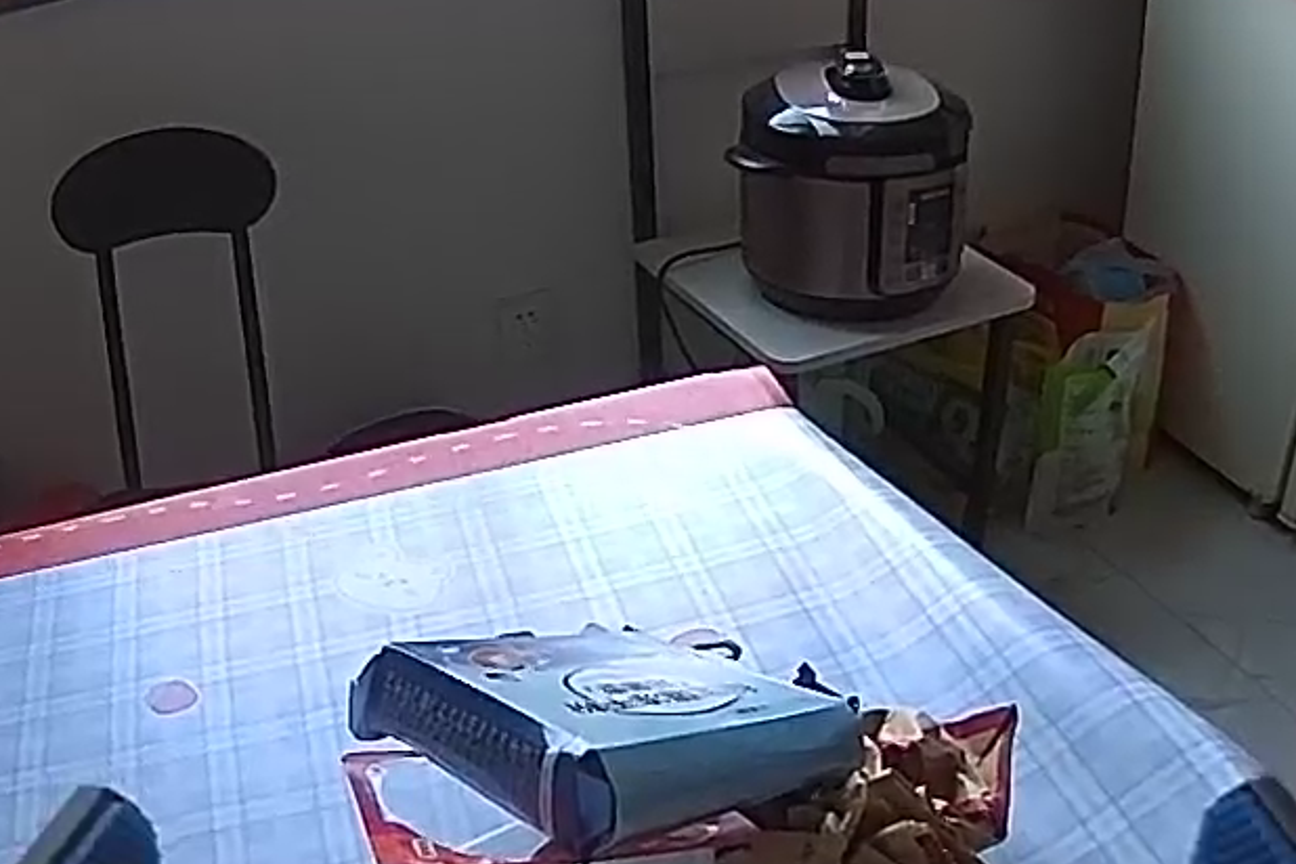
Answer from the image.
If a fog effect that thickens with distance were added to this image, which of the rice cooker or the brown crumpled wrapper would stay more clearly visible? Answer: the brown crumpled wrapper
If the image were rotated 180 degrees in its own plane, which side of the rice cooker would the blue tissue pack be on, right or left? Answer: right
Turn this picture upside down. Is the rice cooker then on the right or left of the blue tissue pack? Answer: left
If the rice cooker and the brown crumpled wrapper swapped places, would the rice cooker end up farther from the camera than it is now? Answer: no
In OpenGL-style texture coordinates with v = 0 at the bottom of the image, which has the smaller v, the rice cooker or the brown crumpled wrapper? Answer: the brown crumpled wrapper
